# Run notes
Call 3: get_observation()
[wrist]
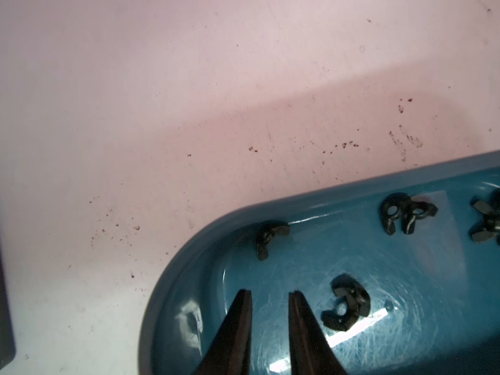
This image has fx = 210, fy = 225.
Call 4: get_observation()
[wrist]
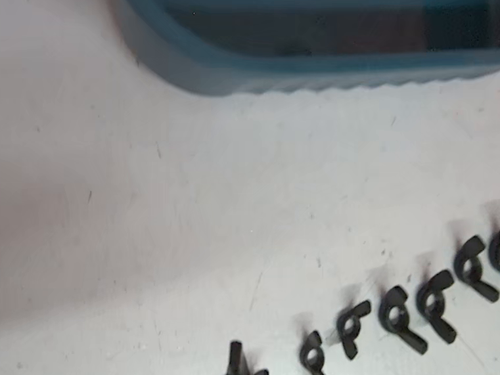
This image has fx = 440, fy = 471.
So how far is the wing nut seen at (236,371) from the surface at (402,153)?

Around 135 millimetres

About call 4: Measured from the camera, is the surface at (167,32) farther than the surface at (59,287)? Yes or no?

No

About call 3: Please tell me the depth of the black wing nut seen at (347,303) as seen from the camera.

Around 132 millimetres

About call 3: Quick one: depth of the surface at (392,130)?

Around 136 millimetres

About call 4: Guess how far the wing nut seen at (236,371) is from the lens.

Around 189 millimetres

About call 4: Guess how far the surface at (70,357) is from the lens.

Around 171 millimetres

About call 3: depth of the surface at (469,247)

Around 130 millimetres

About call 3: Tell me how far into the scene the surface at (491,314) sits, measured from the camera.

Around 129 millimetres

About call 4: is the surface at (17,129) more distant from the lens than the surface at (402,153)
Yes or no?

No

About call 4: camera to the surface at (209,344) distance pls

Around 191 millimetres

